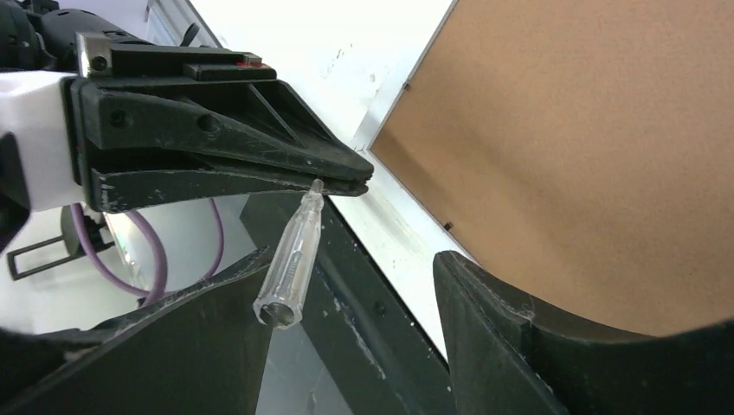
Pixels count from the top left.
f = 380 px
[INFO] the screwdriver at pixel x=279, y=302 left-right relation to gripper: left
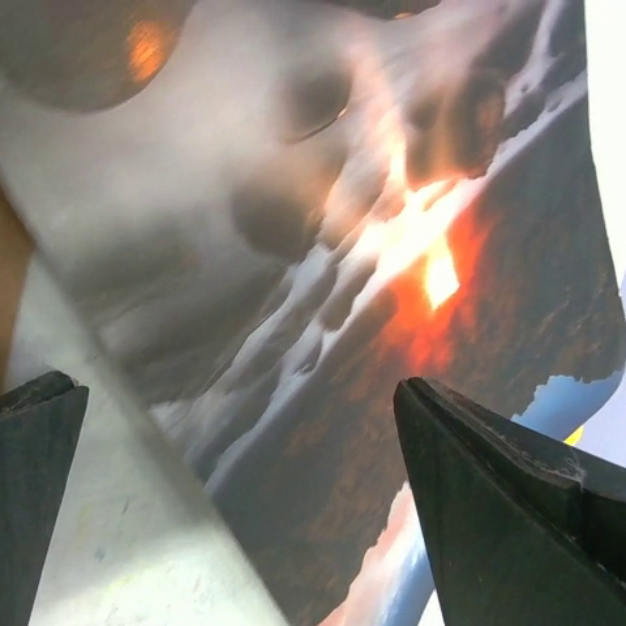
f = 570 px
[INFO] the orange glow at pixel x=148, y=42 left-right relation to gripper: left
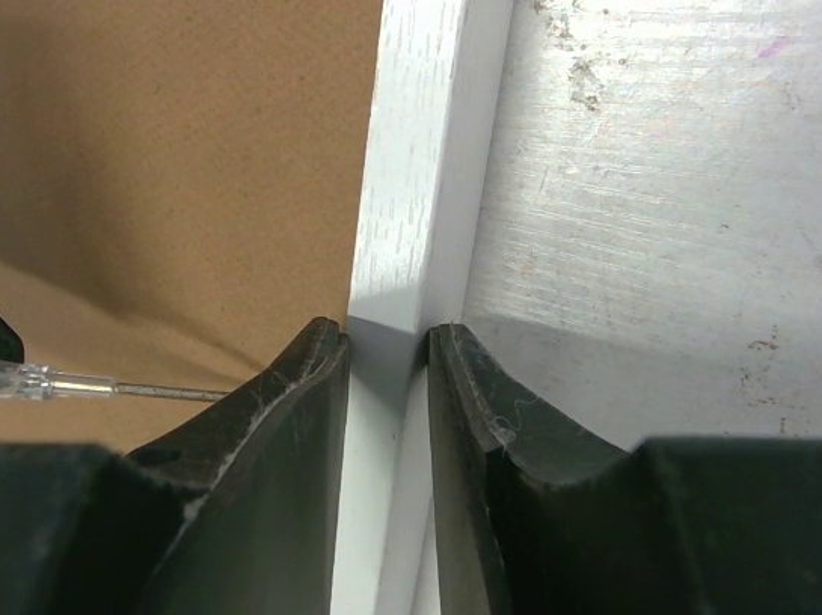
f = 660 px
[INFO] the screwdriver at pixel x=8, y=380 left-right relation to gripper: left
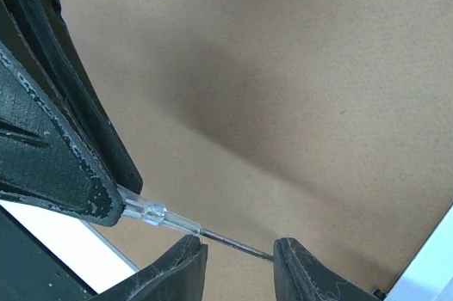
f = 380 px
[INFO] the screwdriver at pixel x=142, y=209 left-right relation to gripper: left
